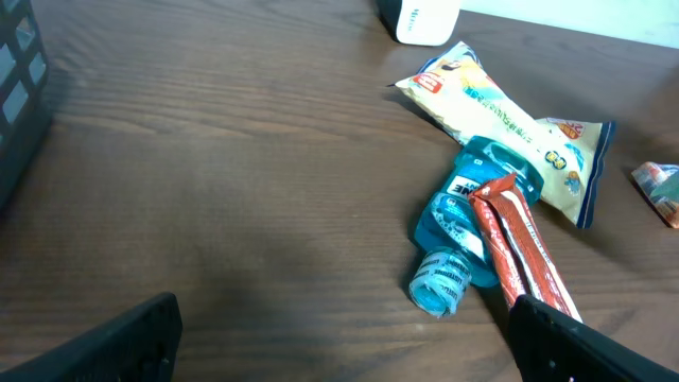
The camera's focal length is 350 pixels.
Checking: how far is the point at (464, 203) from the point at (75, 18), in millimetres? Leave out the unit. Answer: 400
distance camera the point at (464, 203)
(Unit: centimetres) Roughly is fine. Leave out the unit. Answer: 25
